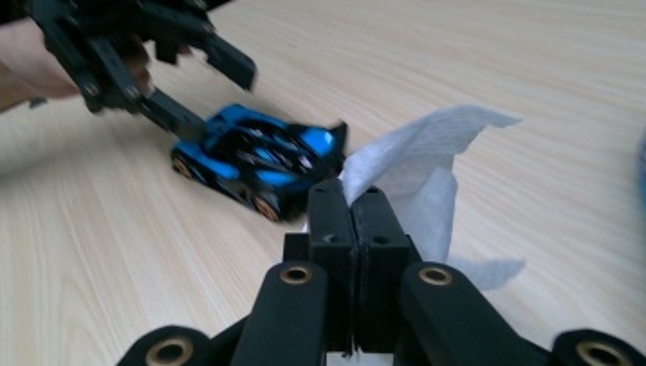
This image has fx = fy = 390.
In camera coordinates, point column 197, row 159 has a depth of 26.3cm.
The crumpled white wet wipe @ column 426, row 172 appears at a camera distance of 13.5cm.
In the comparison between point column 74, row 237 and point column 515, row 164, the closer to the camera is point column 515, row 164.
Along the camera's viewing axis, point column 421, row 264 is 7.4cm out.
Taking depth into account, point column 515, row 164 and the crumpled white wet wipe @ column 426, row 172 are 12.5cm apart.
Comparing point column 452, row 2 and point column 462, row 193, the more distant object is point column 452, row 2.
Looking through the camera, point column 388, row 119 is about 29.0cm away.
